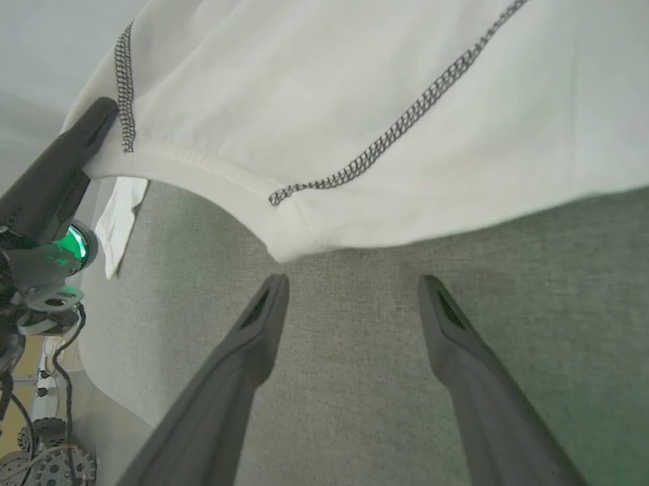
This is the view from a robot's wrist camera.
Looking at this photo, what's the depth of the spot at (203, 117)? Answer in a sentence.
In this image, the depth of the spot at (203, 117) is roughly 173 mm.
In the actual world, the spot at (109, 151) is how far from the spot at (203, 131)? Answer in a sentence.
The segment joining the spot at (109, 151) and the spot at (203, 131) has a length of 62 mm.
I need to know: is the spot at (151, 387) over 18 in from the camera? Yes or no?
no
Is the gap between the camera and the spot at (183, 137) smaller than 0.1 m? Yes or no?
no
